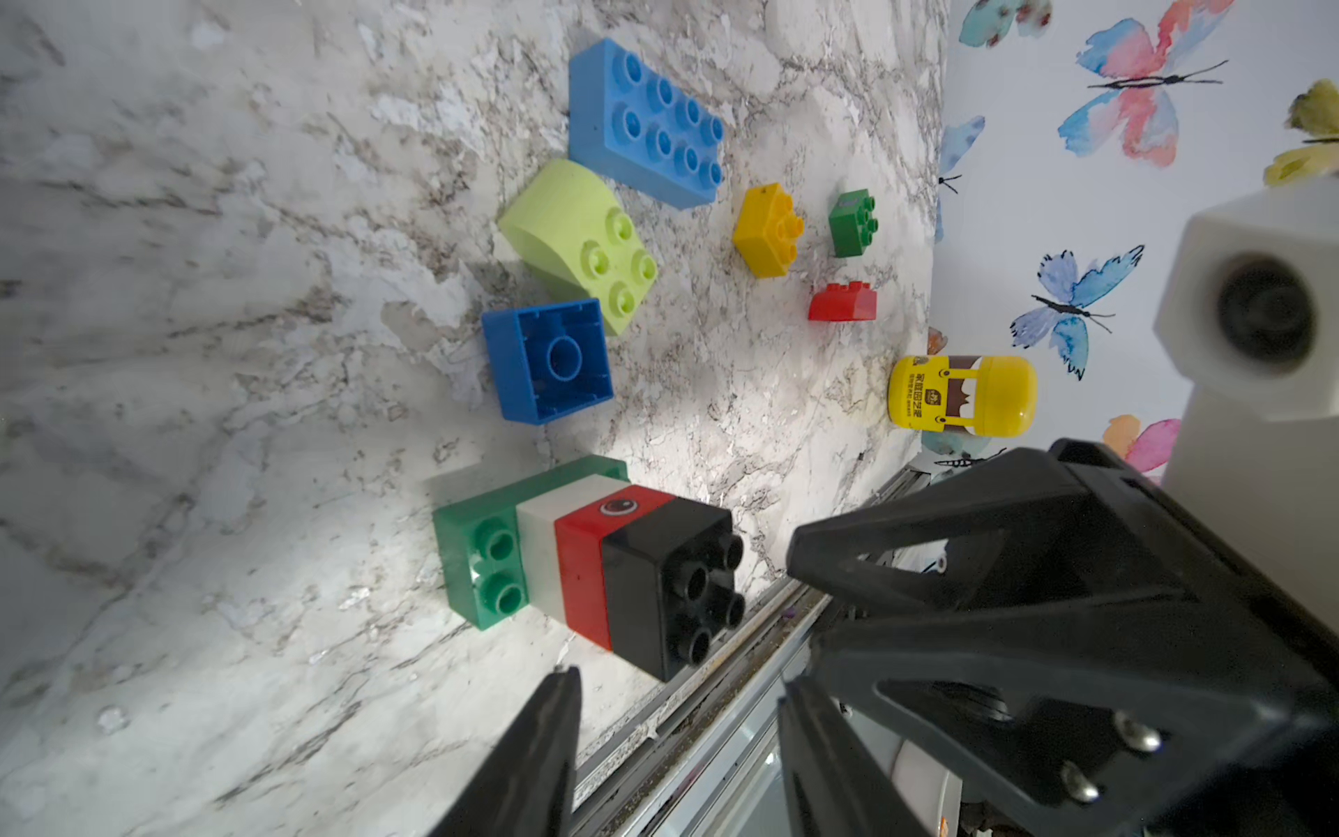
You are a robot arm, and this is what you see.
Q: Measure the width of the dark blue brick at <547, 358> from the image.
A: 37 millimeters
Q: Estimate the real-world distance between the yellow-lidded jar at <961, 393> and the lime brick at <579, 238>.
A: 427 millimeters
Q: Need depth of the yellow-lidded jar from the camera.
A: 450 millimeters
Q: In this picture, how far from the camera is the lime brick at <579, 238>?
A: 154 millimeters
